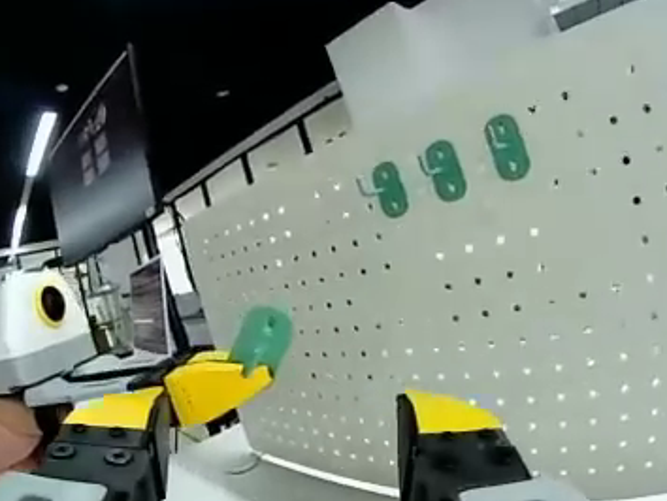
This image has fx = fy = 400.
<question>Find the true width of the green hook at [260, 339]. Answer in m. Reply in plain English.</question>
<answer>The true width of the green hook at [260, 339] is 0.026 meters.</answer>
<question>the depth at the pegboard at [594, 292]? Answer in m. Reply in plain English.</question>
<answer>The camera is separated from the pegboard at [594, 292] by 0.197 meters.</answer>
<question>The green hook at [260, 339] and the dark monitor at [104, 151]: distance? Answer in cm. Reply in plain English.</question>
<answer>Taking depth into account, the green hook at [260, 339] and the dark monitor at [104, 151] are 76.1 centimeters apart.</answer>
